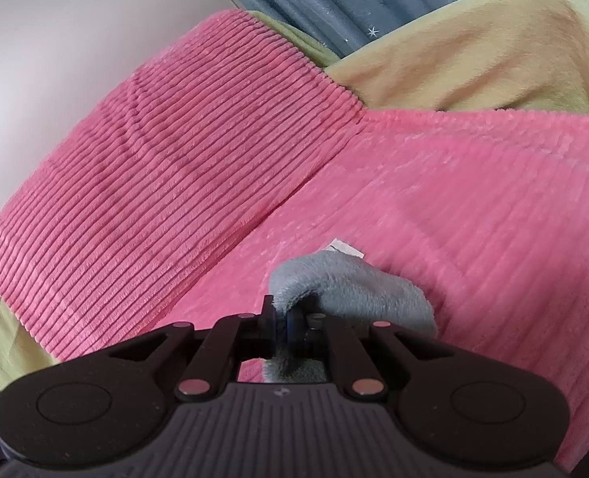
The point at 259,54 to the point at 512,353, how far? Report lengths in inches. Use a full sentence.
Answer: In the real scene, the point at 259,54 and the point at 512,353 are separated by 24.6 inches, point to point.
what is distance of the point at 397,114 to the camera
Report lengths in inches. Use a full sentence.
Answer: The depth of the point at 397,114 is 18.9 inches.
Tell me the distance from the viewpoint to the point at 259,54. Report lengths in inches. Use a full sentence.
Answer: By my estimate, the point at 259,54 is 20.8 inches from the camera.
Figure out the depth difference between the point at 106,328 and the closer point at 512,353
Report lengths in inches. Use a full sentence.
Answer: Measured from the camera, the point at 106,328 sits behind the point at 512,353 by 13.0 inches.
Depth ordering question: the point at 278,128 in front of the point at 97,249 relative to the camera? True or false?
Answer: False
Please compute the straight-line distance between the point at 97,249 and the point at 278,128. Report lengths in inches. Use a full sentence.
Answer: As the crow flies, the point at 97,249 to the point at 278,128 is 15.7 inches.
In the actual world, the point at 397,114 is how far from the point at 106,328? Report lengths in inches. Use a full sentence.
Answer: The estimated distance from the point at 106,328 to the point at 397,114 is 25.7 inches.
I want to know how far the point at 67,116 is from the camera. Report lengths in inches. Use a full sentence.
Answer: The point at 67,116 has a depth from the camera of 20.8 inches.
